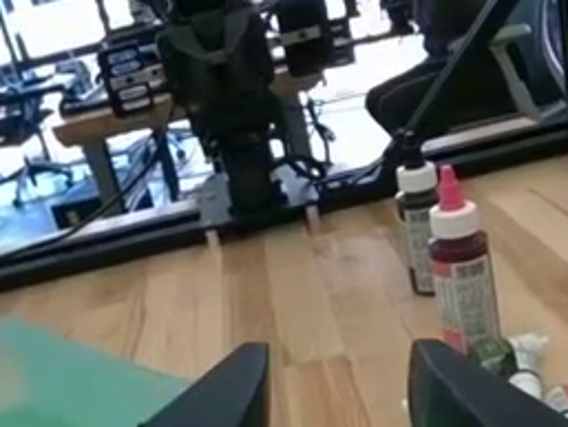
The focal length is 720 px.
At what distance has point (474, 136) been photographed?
0.840 meters

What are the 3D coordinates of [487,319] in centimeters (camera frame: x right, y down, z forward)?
(12.1, 6.3, 42.4)

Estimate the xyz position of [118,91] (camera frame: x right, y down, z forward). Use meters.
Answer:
(-0.135, -0.099, 0.589)

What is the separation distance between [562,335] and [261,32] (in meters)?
0.320

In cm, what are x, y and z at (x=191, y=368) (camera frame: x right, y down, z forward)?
(-6.6, 11.1, 50.7)

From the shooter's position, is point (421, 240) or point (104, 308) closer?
point (421, 240)

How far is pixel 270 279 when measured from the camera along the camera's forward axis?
0.627m

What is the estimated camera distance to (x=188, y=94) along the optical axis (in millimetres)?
566

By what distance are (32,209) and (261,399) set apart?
14.539 ft

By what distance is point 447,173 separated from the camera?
414 mm

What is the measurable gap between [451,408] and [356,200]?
68.3 centimetres

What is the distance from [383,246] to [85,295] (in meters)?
0.293

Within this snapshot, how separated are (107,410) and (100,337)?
0.175 meters

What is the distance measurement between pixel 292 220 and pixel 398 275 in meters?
0.203

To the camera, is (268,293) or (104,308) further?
(104,308)

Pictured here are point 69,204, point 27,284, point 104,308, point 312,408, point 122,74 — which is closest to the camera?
point 312,408

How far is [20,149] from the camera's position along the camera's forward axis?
460.3cm

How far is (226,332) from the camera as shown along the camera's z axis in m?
0.548

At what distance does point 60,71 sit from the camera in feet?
14.048

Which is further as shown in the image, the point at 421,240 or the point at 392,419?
the point at 421,240

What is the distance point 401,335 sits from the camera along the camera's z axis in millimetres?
484

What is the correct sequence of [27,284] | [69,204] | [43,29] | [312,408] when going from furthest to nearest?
[43,29] > [69,204] > [27,284] > [312,408]

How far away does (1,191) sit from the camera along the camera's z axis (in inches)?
186.41
